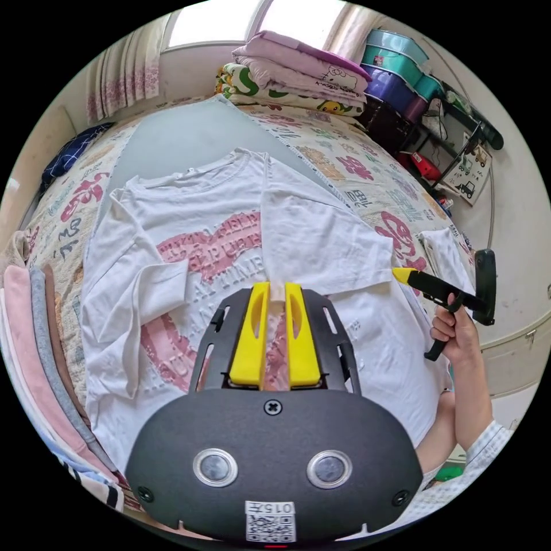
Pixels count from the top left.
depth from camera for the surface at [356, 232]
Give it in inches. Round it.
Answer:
about 17 in
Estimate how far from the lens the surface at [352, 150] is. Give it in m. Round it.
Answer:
about 0.81 m
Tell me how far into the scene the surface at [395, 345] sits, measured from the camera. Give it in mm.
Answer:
about 336 mm
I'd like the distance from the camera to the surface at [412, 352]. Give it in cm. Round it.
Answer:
about 34 cm
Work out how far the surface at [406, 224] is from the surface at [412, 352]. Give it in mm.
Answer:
about 598 mm
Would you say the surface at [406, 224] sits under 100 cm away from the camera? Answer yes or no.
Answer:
yes
